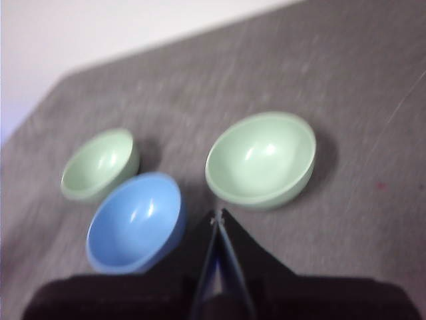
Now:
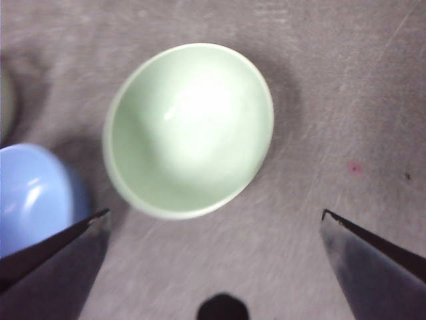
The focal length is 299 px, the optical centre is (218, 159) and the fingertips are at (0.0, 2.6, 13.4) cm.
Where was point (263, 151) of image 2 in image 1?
[308, 170]
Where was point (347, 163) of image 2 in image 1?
[374, 183]
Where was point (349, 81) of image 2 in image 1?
[369, 137]
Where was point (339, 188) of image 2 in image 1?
[371, 199]
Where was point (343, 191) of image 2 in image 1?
[374, 200]
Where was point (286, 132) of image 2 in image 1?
[328, 169]
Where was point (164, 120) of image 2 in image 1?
[241, 164]
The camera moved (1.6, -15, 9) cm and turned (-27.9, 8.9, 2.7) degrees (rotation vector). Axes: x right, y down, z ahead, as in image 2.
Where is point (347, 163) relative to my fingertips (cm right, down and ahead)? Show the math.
Match in image 1: (374, 183)
Lens distortion: small
With the camera's turn undone = (374, 183) rotated by (27.9, -8.9, -2.7) degrees = (326, 27)
Shift in y = 27 - 163 = -136 px
Pixels from centre = 27 - 159 = -132 px
Depth = (focal length * move down - pixels from centre * move ahead) / shift = (299 * (-15) - (-132) * 9) / (-136) = (-4485 - (-1188)) / (-136) = -3297 / (-136) = 24.2 cm
Right of the camera ~ 10.3 cm
Down from the camera ~ 0.4 cm
From the fingertips = (right, down, depth) - fingertips = (10.3, 0.4, 24.2) - (0.0, 2.6, 13.4) = (10.3, -2.2, 10.8) cm
Would closing now pinch that exact spot? no
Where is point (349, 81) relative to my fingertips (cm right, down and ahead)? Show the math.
Match in image 1: (369, 137)
Lens distortion: small
With the camera's turn undone = (369, 137) rotated by (27.9, -8.9, -2.7) degrees = (329, -28)
Shift in y = -28 - 81 = -109 px
Pixels from centre = -28 - 159 = -187 px
Depth = (focal length * move down - pixels from centre * move ahead) / shift = (299 * (-15) - (-187) * 9) / (-109) = (-4485 - (-1683)) / (-109) = -2802 / (-109) = 25.7 cm
Right of the camera ~ 11.1 cm
Down from the camera ~ -6.6 cm
From the fingertips = (right, down, depth) - fingertips = (11.1, -6.6, 25.7) - (0.0, 2.6, 13.4) = (11.1, -9.2, 12.3) cm
Would closing now pinch that exact spot? no
